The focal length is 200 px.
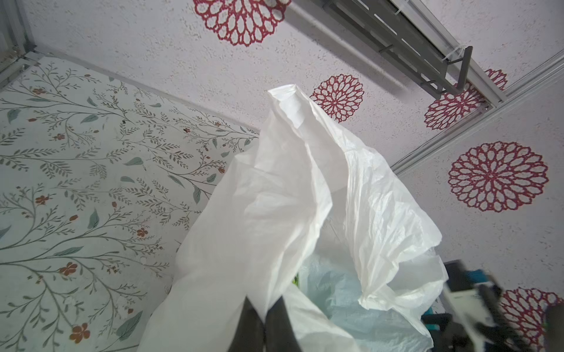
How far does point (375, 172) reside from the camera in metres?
0.191

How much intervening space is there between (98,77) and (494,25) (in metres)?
0.910

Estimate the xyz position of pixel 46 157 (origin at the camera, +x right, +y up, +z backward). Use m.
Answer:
(-0.346, 0.025, -0.311)

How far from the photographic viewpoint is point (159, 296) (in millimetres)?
288

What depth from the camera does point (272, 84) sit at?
539 mm

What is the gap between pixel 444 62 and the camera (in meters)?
0.484

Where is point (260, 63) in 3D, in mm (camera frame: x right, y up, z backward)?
(-12, 261, -493)

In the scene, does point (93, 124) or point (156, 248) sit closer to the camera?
point (156, 248)

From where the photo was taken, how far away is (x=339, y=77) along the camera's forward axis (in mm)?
540

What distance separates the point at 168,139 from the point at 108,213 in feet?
0.608

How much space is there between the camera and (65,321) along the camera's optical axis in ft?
0.766

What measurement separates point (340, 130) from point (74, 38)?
1.888 feet

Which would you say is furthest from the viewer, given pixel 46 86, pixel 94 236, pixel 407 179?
pixel 407 179

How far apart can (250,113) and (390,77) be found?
0.409 metres

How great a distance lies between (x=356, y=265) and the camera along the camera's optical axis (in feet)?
0.613

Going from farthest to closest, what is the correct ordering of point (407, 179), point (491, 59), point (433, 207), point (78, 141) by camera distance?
1. point (407, 179)
2. point (433, 207)
3. point (491, 59)
4. point (78, 141)

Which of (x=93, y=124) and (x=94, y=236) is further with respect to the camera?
(x=93, y=124)

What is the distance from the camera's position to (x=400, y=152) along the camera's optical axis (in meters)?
0.799

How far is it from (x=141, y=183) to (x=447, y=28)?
0.733 m

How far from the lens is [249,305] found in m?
0.075

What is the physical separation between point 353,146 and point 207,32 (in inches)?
16.46

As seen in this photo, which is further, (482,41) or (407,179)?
(407,179)

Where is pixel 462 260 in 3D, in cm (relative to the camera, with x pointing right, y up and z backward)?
(63.4, -25.8, -63.2)
